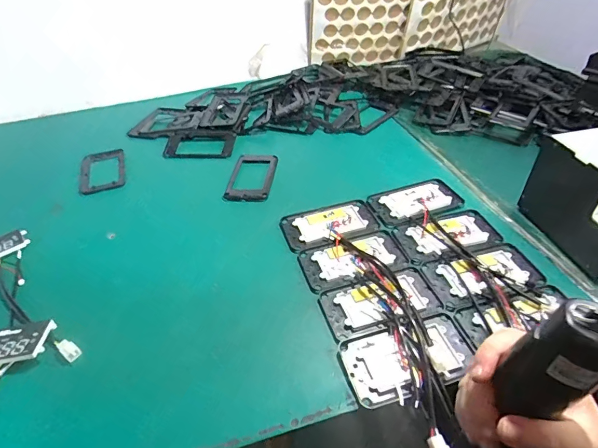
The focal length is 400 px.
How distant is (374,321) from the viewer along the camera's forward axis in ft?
1.744

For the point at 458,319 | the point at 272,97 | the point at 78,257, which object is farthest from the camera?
the point at 272,97

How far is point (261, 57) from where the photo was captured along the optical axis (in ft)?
4.079

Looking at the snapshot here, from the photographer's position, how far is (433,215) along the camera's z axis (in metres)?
0.694

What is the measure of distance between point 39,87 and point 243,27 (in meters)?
0.666

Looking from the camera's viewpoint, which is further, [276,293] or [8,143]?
[8,143]

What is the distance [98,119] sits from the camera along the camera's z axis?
1.057 metres

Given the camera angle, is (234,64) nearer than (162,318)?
No

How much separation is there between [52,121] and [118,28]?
0.415 meters

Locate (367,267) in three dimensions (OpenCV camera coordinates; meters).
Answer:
(0.102, 0.065, 0.597)

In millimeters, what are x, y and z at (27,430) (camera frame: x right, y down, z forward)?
(-318, 242, 466)

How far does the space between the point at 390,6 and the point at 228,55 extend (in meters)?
0.535

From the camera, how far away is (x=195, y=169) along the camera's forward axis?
89.1 cm

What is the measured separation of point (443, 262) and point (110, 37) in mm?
1241

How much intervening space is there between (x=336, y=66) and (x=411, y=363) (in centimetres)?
98.1

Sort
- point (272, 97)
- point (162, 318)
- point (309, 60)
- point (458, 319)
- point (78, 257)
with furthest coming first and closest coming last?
1. point (309, 60)
2. point (272, 97)
3. point (78, 257)
4. point (162, 318)
5. point (458, 319)

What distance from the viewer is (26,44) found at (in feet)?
3.907

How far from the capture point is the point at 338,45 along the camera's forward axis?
120.3cm

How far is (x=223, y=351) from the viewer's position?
548 millimetres

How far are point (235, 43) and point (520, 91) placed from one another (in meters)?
0.850

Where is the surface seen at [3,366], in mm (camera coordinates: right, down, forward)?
(-374, 181, 503)

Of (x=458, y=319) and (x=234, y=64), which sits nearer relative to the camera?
(x=458, y=319)

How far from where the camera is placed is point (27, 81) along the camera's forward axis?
48.19 inches
